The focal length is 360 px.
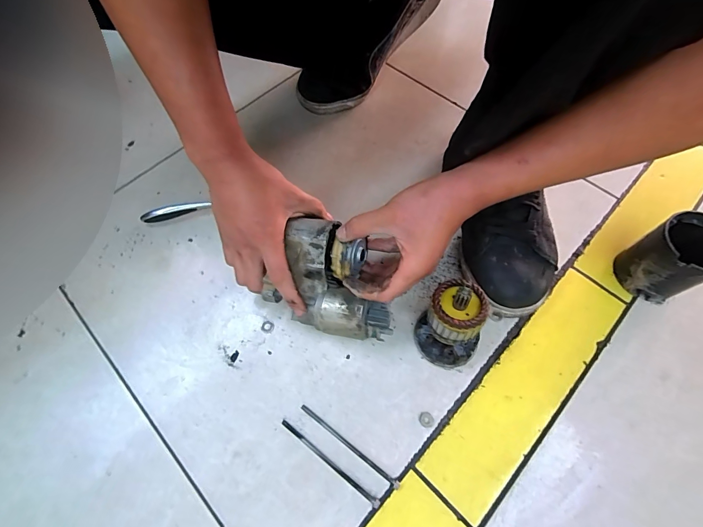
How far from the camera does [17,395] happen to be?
0.39 m

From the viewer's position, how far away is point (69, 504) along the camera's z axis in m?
0.35

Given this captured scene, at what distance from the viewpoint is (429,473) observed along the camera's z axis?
0.35 meters

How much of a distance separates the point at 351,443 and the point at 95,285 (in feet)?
1.21

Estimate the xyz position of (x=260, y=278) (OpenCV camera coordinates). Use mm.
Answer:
(-99, 16, 384)

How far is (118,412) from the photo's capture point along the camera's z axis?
38.6 cm

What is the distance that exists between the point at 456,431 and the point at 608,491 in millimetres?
148

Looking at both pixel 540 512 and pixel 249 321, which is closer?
pixel 540 512

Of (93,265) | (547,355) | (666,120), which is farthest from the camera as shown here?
(93,265)

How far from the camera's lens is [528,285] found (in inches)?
15.20

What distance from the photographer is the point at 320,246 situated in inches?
14.66

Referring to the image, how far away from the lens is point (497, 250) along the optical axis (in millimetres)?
399

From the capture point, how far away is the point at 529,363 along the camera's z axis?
399 millimetres

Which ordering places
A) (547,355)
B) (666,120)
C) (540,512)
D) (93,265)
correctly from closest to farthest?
(666,120) → (540,512) → (547,355) → (93,265)

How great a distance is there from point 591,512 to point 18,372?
61.5cm

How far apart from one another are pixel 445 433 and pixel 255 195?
31.0 centimetres

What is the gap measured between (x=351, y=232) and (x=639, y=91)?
0.24m

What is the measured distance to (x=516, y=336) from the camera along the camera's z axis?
41.3 cm

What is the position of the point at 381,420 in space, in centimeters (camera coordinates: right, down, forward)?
(3.1, 16.4, 37.6)

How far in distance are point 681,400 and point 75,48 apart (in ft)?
3.50

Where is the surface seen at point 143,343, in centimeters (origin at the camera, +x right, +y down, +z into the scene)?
(-24.3, 9.3, 41.7)

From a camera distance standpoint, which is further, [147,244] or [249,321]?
[147,244]

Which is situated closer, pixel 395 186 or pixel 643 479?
pixel 643 479
